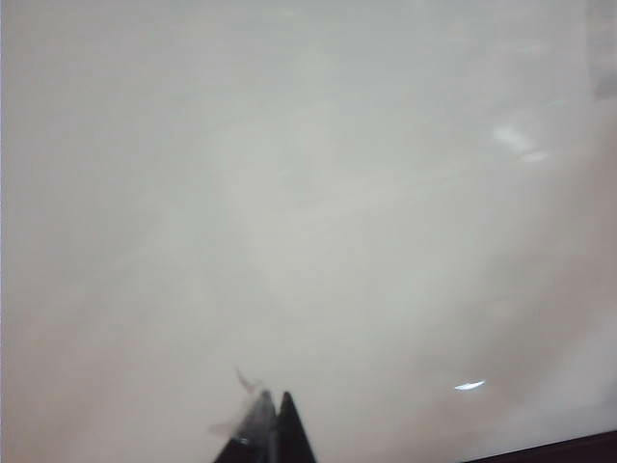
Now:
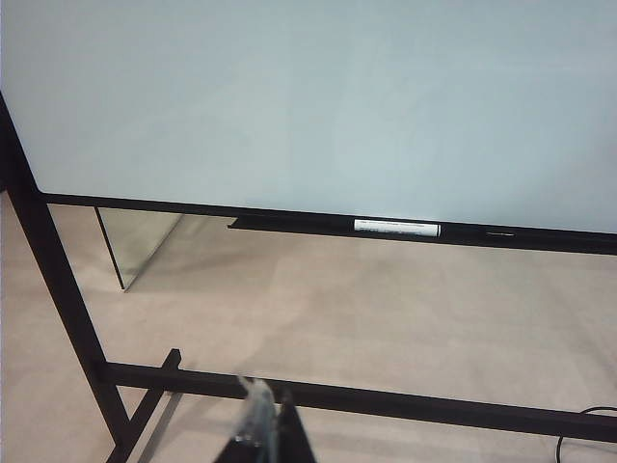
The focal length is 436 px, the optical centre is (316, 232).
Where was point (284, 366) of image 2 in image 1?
out of view
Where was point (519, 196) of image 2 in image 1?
[469, 434]
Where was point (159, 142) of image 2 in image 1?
out of view
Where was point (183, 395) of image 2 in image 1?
out of view
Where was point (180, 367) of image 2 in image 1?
out of view
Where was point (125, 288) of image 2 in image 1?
out of view
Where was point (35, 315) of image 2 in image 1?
out of view
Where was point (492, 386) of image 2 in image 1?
out of view
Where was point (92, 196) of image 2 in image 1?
out of view
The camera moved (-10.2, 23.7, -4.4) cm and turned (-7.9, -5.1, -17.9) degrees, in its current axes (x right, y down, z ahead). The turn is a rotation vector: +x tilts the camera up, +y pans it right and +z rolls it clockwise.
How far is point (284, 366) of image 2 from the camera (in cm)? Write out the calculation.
Same point in image 1: out of view, so can't triangulate
Depth by eye ~ 124.4 cm
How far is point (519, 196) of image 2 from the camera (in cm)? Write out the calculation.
Same point in image 1: (469, 434)
Lens distortion: small
Corrected for the turn = (469, 434) rotated by (7.9, 5.1, 17.9) degrees = (444, 411)
Disparity in y = 411 - 196 = 215 px
Pixels from centre = 411 - 232 = 179 px
Depth = (focal length * move down - pixels from centre * move ahead) / disparity = (436 * 23.7 - 179 * (-4.4)) / 215 = (10333.2 - (-787.6)) / 215 = 11120.8 / 215 = 51.7 cm
